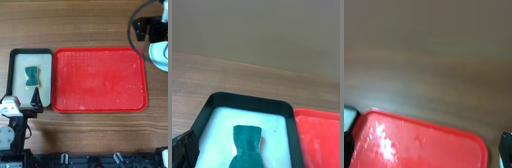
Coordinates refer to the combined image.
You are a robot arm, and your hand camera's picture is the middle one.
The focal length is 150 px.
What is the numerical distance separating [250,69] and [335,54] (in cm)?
34.4

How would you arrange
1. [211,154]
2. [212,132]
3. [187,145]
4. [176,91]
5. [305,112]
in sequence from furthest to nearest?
[176,91]
[305,112]
[212,132]
[211,154]
[187,145]

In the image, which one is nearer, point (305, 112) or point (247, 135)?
point (247, 135)

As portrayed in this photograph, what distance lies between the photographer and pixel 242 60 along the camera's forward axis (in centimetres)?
61.6

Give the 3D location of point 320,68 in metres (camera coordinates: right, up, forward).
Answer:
(0.268, 0.063, 0.605)

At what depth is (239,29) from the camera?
0.554 metres

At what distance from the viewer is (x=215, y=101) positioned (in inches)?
14.06

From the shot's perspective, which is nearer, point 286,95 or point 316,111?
point 316,111

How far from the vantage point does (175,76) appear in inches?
18.50

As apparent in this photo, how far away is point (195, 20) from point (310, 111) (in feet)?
1.607

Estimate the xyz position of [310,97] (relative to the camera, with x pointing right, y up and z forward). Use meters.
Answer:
(0.173, -0.044, 0.464)

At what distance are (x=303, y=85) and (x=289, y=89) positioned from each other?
71 mm

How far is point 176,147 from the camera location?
0.081 m

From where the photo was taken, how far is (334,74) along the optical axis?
2.014ft

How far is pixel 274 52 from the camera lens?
1.923 feet

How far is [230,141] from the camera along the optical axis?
290 mm

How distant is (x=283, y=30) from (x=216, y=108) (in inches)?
14.27

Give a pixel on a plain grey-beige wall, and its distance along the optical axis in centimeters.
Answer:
[311,32], 53.5 centimeters
